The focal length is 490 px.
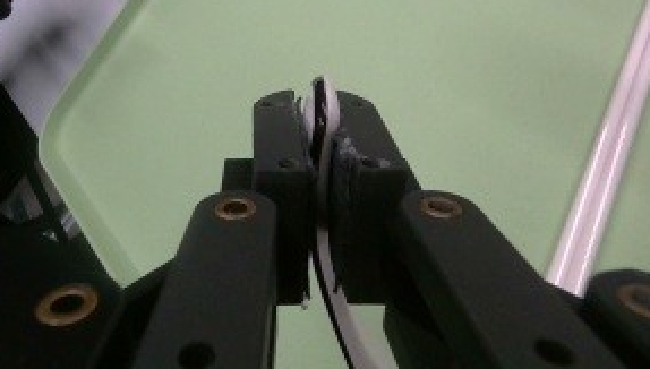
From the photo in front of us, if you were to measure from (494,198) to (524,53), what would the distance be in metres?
0.062

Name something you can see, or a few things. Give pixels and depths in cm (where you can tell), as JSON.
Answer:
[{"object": "spoon handle", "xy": [322, 121]}, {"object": "chopsticks", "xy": [623, 136], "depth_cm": 18.0}]

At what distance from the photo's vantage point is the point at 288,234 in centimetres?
8.6

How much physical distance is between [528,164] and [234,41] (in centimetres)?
18.4

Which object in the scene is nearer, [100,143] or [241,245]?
[241,245]

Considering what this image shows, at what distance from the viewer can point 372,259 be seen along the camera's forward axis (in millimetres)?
87

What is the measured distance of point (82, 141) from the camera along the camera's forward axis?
1.110 feet

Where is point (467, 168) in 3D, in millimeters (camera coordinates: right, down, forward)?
(57, -7, 204)

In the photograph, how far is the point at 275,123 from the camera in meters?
0.100

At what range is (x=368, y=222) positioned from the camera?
0.277ft

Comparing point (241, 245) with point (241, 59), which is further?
point (241, 59)

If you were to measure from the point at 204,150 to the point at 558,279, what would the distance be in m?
0.187

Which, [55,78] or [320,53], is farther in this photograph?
[55,78]

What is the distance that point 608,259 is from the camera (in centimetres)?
17.3

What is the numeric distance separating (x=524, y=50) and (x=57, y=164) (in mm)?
305

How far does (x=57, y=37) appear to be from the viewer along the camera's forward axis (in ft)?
1.331

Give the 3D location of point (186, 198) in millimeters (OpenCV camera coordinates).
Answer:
(-79, 8, 275)

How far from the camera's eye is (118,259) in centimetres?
28.1
